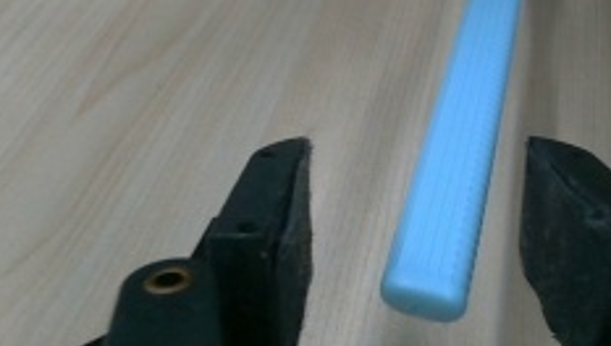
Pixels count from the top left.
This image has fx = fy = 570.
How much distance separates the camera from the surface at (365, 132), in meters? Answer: approximately 0.177 m
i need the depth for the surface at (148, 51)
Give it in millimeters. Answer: approximately 219 mm
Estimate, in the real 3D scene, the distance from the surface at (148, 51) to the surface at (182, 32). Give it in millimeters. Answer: approximately 15 mm
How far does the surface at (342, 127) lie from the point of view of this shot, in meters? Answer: approximately 0.180 m
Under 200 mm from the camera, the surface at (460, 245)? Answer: yes
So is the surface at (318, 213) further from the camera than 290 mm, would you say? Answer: no
